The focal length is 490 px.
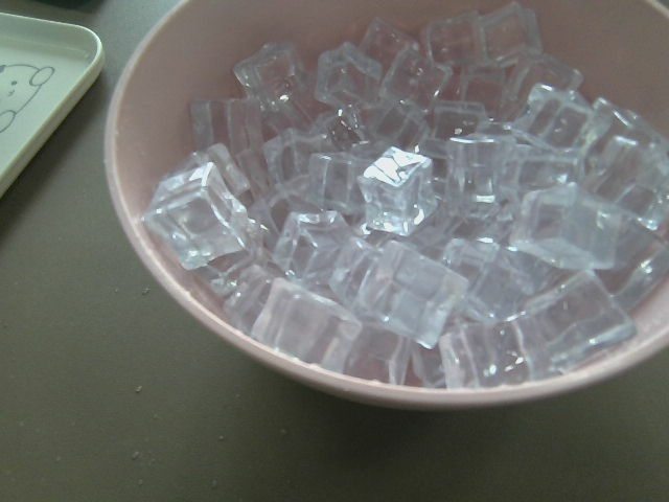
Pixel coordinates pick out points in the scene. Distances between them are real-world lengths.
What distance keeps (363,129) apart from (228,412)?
5.29 inches

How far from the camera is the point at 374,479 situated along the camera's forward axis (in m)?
0.19

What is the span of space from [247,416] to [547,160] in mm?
154

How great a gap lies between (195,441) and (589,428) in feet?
0.52

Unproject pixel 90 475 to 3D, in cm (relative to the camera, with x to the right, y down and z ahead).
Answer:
(-9.6, 8.7, 19.0)

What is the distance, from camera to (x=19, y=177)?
0.27m

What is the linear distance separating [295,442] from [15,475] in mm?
111

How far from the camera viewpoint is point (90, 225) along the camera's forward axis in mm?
250

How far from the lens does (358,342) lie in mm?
147

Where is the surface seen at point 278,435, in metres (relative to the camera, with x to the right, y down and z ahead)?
(-0.023, 0.073, 0.196)

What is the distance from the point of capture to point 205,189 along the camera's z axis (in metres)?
0.14

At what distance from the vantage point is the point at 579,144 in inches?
7.08

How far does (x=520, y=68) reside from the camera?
0.722 feet

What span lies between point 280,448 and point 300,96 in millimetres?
149

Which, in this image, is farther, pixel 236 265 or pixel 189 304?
pixel 236 265

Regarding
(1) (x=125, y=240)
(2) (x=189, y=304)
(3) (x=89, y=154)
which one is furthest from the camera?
(3) (x=89, y=154)

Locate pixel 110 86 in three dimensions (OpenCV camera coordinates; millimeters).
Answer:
(-141, -105, 304)

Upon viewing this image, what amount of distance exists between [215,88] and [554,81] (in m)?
0.14

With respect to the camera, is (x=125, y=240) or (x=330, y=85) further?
(x=125, y=240)

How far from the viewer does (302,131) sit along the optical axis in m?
0.21

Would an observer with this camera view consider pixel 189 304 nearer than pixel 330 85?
Yes

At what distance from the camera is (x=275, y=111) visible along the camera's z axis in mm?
212

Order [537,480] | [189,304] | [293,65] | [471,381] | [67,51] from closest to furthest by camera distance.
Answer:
[189,304], [471,381], [537,480], [293,65], [67,51]
